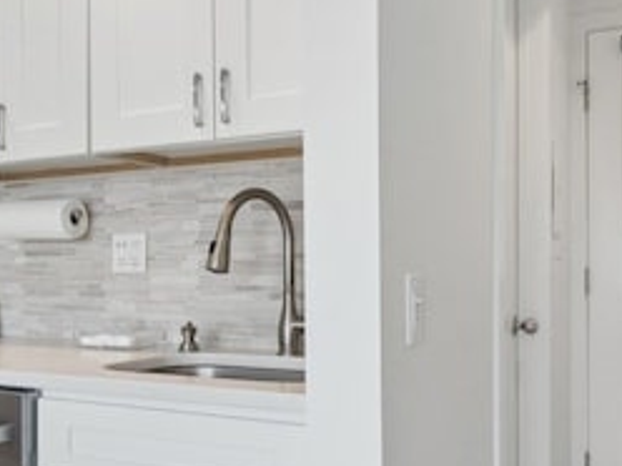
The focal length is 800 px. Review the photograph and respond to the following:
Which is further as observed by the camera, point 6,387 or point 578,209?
point 578,209

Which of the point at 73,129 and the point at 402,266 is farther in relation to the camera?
the point at 73,129

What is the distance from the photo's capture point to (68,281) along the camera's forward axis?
2.45 metres

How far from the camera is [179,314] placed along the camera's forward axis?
90.3 inches

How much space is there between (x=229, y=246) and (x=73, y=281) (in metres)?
0.66

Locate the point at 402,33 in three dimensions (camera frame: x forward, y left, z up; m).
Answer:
(1.29, -0.14, 0.31)

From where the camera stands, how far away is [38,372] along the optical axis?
1.62 m

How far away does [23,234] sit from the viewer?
2347 millimetres

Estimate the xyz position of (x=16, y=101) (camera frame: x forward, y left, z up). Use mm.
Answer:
(2111, 806, 358)

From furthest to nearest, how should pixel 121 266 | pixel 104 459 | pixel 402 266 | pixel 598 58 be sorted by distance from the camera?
1. pixel 598 58
2. pixel 121 266
3. pixel 104 459
4. pixel 402 266

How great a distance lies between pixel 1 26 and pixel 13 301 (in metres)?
0.89

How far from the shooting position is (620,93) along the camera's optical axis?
3462 mm

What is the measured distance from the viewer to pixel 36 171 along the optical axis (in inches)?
95.2

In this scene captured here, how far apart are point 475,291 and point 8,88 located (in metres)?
1.33

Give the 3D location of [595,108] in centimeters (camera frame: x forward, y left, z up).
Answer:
(350, -116, 51)

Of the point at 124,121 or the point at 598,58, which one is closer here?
the point at 124,121

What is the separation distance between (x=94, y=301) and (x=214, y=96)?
2.88 feet

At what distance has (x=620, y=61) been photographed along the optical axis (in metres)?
3.47

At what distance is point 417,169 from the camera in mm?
1362

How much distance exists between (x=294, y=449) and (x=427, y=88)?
660mm

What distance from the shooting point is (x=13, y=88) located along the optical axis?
6.94ft

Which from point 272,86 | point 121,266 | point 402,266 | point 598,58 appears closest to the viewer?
point 402,266

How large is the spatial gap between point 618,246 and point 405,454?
2448 mm
